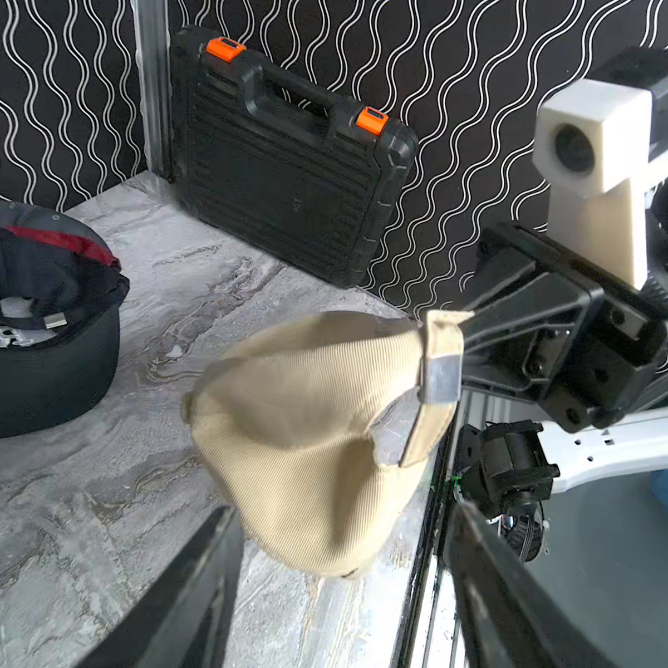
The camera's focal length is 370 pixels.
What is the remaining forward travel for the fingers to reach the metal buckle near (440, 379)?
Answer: 6.7 cm.
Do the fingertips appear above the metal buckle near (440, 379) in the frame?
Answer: No.
